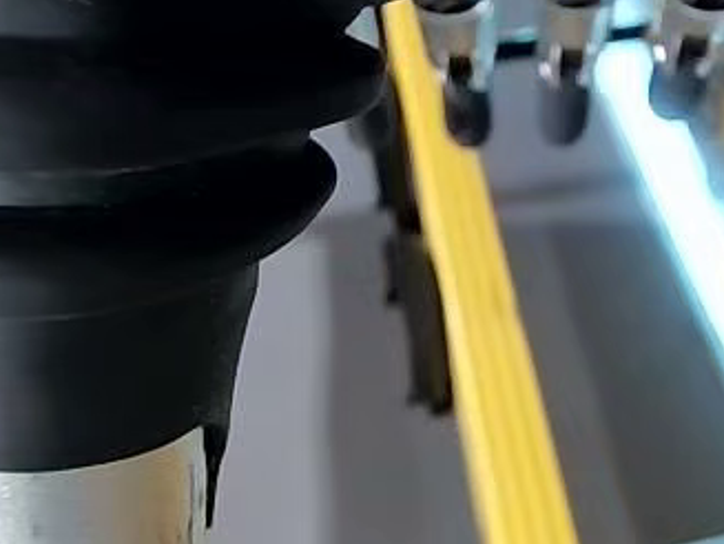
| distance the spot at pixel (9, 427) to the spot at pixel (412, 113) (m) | 0.568 |
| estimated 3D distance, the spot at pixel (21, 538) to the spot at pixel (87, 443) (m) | 0.013 |
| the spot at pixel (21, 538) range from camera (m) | 0.072 |
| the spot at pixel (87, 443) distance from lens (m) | 0.067 |
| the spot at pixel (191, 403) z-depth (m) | 0.072 |
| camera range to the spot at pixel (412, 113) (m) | 0.605 |
